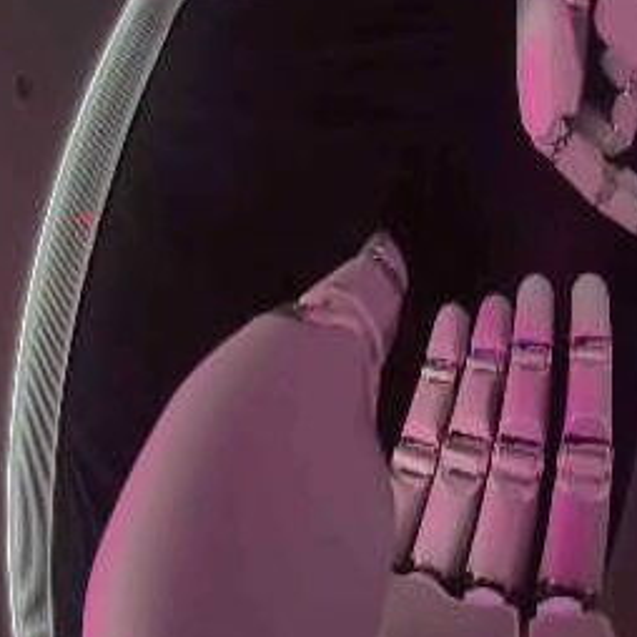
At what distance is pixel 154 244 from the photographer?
0.946 metres

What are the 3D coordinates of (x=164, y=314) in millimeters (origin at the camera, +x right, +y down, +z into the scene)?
(-408, -15, 854)

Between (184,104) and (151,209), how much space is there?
1.061 ft

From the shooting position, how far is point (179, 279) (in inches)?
33.41

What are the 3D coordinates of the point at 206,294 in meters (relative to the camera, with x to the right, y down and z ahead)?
(-0.263, -0.048, 0.783)

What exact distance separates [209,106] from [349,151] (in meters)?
0.555

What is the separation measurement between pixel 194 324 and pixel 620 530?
0.828m

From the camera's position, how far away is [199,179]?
0.900m

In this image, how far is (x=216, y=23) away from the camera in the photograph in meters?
1.105

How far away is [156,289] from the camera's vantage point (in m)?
0.895

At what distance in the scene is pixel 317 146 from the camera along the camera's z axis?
0.717 metres

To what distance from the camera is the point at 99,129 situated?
1186 mm

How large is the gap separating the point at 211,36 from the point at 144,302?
32.41 inches

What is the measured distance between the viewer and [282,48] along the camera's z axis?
2.849ft

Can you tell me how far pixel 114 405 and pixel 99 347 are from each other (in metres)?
0.208

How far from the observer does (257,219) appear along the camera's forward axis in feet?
2.468

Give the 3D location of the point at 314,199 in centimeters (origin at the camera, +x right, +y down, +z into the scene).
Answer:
(-0.9, -19.5, 68.5)

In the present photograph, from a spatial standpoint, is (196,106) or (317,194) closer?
(317,194)

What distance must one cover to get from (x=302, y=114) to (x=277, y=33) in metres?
0.338
